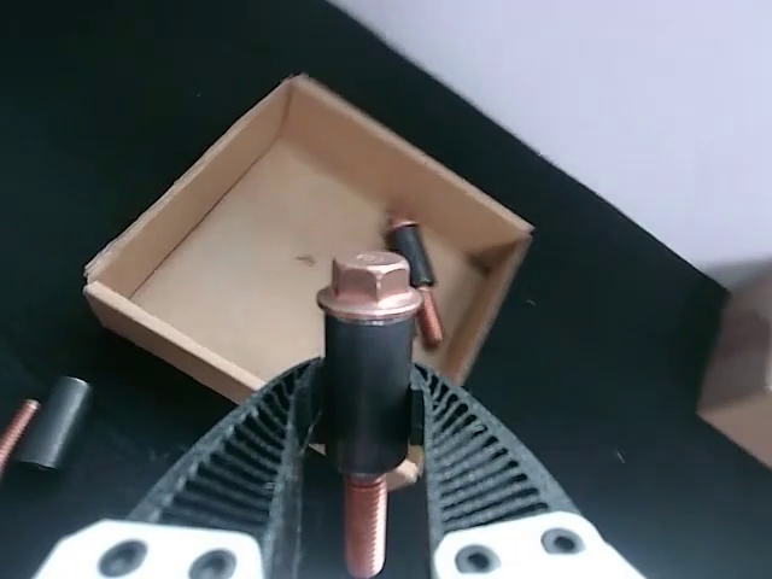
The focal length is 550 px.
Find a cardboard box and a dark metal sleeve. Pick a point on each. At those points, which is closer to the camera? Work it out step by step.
Cardboard box: pixel (210, 282), depth ~ 27.8 cm
Dark metal sleeve: pixel (44, 446), depth ~ 21.5 cm
Compare the depths: 21.5 < 27.8
Closer: dark metal sleeve
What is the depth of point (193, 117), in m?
0.327
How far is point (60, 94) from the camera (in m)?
0.304
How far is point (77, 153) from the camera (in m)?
0.291
